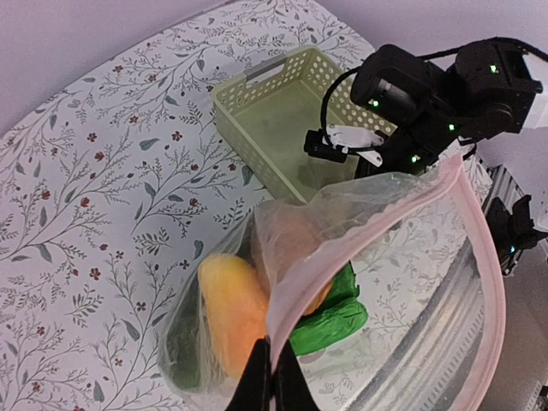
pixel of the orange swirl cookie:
Orange swirl cookie not visible
the spot at pixel 81,83 distance from viewpoint:
16.5 inches
